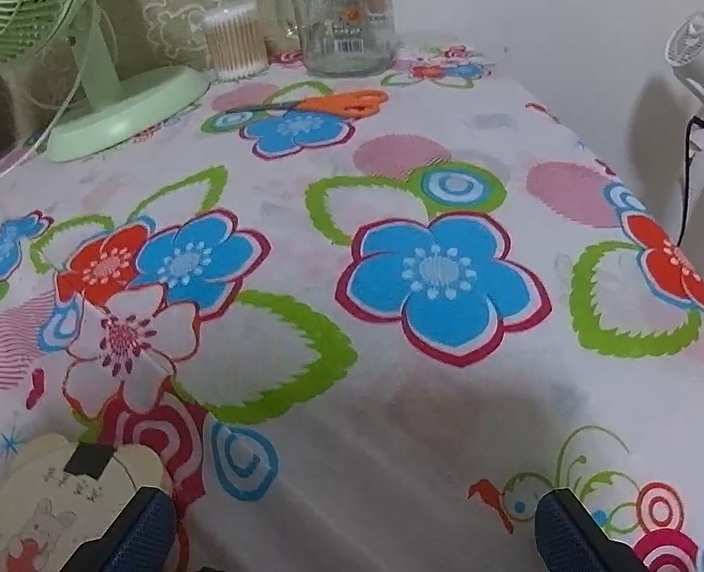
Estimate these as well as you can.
> Compute the depth of the point at (673, 532) in camera coordinates. Report lengths in mm. Say it as you would aloud.
Ninety-four millimetres.
> How far does the case near (59, 519) lie from the point of view of this shot (mm)? Say it as you would aloud.
One hundred two millimetres.
> The point at (146, 122) — depth (mm)? Say it as you would aloud.
Three hundred fifty millimetres.
> the depth at the point at (56, 313) (mm)? Say it as you would aloud.
One hundred ninety-two millimetres.
> What depth does the camera see the point at (703, 367) at (mm)? Say it as you would aloud.
One hundred thirty-three millimetres.
> what is distance of the point at (84, 490) to the camera
Report lengths in mm. Say it as you would aloud.
One hundred eleven millimetres.
> Quick one: depth of the point at (619, 497) (mm)? Say it as you would aloud.
One hundred five millimetres.
